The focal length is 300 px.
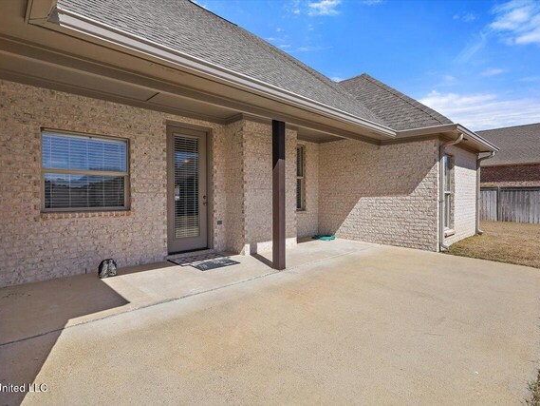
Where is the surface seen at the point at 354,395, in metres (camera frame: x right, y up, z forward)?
(0.60, -1.35, 2.08)

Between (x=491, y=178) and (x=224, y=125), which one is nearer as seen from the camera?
(x=224, y=125)

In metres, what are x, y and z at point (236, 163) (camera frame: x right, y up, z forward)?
(-0.72, 0.87, 6.40)

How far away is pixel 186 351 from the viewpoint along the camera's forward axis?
262cm

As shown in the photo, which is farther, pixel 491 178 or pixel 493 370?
pixel 491 178

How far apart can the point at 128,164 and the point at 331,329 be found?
435 cm

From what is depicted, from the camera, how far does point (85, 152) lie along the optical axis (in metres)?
4.89

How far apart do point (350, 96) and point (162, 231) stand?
22.7 ft

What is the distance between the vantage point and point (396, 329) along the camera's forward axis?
310 cm

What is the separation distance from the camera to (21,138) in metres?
4.21

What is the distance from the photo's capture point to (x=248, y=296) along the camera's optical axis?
3994 mm

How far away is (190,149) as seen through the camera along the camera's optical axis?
630cm

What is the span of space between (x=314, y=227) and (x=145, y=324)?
22.0ft

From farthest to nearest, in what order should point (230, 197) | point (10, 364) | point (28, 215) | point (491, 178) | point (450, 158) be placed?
1. point (491, 178)
2. point (450, 158)
3. point (230, 197)
4. point (28, 215)
5. point (10, 364)

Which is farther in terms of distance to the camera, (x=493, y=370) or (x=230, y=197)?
(x=230, y=197)

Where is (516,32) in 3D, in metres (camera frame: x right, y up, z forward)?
(7.28, 5.01, 8.71)

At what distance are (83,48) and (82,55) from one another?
0.18 metres

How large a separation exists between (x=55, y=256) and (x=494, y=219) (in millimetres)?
16692

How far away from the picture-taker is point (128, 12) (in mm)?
3895

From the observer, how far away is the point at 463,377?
2.29m

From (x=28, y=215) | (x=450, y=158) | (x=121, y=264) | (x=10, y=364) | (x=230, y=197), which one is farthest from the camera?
(x=450, y=158)

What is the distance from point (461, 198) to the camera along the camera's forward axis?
8.77m

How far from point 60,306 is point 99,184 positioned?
2.24 metres
